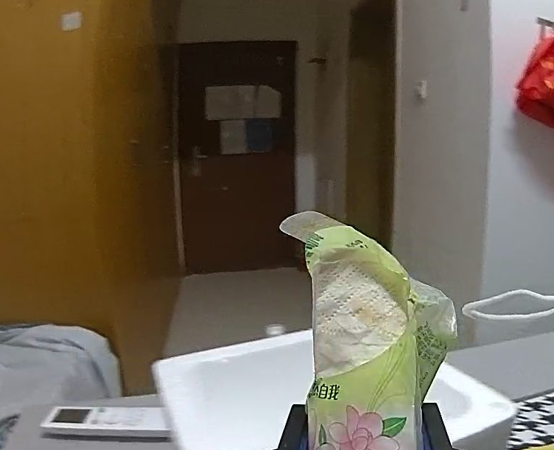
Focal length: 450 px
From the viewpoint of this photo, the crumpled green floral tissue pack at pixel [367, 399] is 9 centimeters away.
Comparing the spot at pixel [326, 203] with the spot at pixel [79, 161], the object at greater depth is the spot at pixel [326, 203].
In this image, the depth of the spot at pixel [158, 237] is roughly 274 centimeters.
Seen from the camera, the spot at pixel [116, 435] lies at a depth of 46 centimeters.
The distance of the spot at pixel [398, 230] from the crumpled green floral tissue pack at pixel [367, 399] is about 216 centimeters.
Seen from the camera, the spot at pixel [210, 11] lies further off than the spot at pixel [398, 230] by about 151 centimeters.
